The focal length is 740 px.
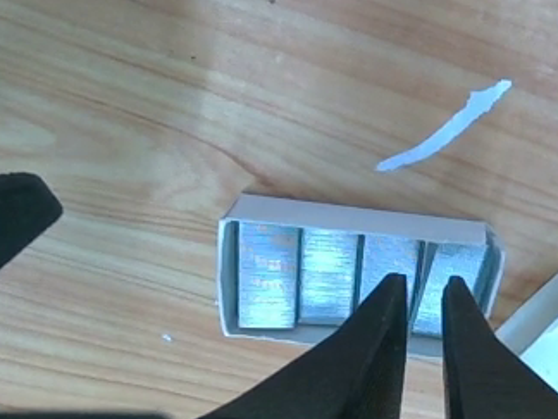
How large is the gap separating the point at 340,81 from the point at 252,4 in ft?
0.075

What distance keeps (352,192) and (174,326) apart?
57 millimetres

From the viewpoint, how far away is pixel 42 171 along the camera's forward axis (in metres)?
0.177

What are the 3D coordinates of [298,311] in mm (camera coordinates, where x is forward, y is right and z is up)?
(167, 5, -22)

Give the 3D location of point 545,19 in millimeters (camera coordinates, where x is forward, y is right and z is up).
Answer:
(139, 52, 38)

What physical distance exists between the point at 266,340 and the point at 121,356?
0.036 metres

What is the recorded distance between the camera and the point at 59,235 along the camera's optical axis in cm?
18.4

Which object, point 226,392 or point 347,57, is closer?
point 347,57

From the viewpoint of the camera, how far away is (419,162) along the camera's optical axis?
0.158 meters

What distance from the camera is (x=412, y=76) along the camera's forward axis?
150mm

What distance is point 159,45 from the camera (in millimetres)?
158

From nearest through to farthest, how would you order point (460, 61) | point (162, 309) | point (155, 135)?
point (460, 61)
point (155, 135)
point (162, 309)

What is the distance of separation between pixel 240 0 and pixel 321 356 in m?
0.079

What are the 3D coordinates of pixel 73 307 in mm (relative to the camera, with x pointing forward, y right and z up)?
(192, -47, -23)

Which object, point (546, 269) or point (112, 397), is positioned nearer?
point (546, 269)

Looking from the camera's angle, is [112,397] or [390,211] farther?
[112,397]

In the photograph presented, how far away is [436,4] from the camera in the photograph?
0.142 m

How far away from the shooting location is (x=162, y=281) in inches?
7.24

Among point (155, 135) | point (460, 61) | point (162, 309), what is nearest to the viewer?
point (460, 61)

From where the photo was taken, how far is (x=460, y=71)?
0.147 m

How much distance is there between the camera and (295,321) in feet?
0.550

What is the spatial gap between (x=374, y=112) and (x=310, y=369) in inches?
2.87

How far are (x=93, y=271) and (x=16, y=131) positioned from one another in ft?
0.117
